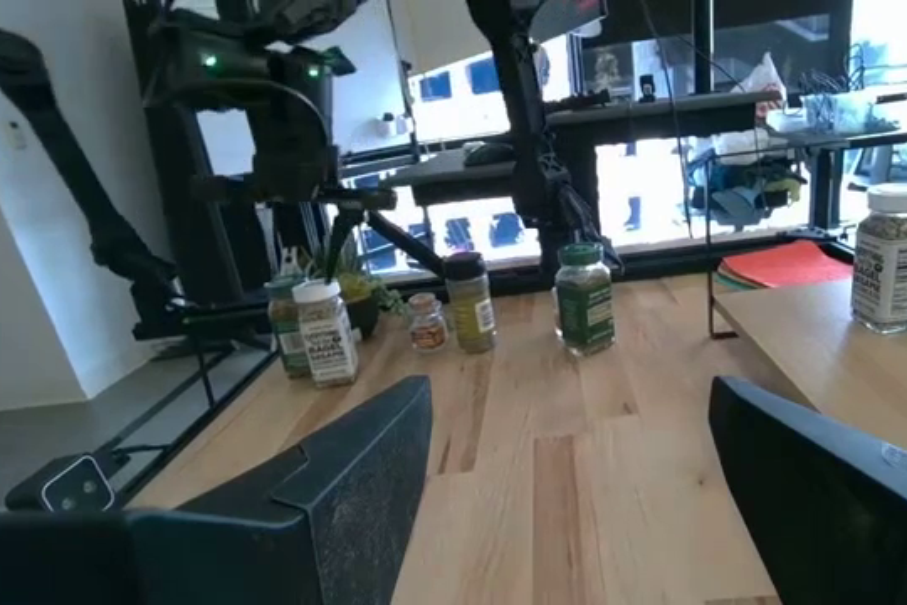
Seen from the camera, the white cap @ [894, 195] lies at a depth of 39 cm.
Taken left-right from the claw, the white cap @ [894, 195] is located 26 cm to the right.
